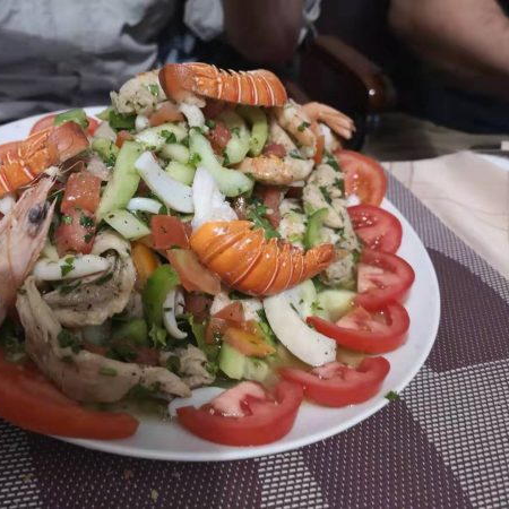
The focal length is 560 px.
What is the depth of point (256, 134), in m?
0.418
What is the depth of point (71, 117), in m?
0.417
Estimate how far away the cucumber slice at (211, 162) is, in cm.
37.5
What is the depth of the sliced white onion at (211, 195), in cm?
35.0
